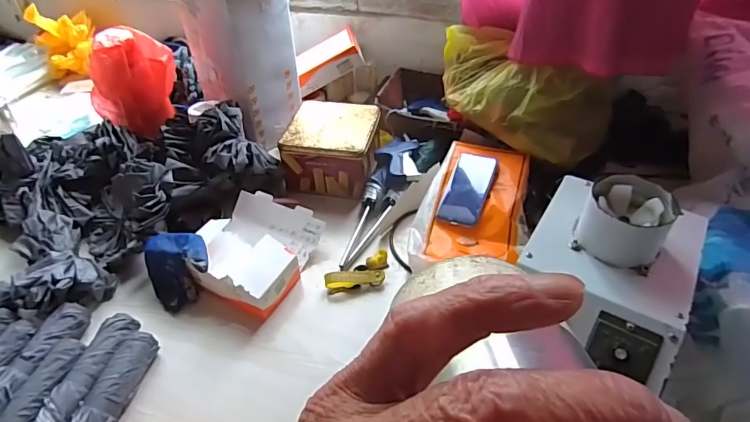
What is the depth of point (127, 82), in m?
1.033
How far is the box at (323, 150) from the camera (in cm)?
103.5
